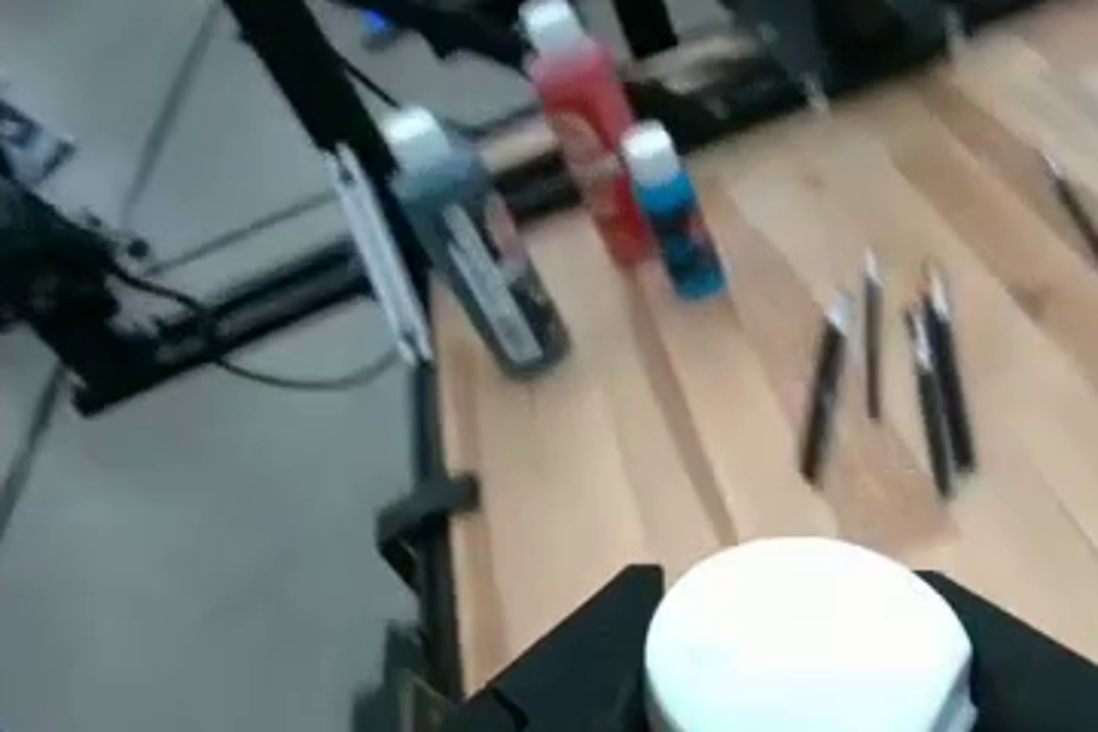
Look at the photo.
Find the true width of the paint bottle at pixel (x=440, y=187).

about 0.048 m

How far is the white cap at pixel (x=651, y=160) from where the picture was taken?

about 0.545 m

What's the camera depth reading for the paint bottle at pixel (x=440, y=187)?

about 0.509 m

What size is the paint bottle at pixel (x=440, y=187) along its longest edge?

about 0.162 m

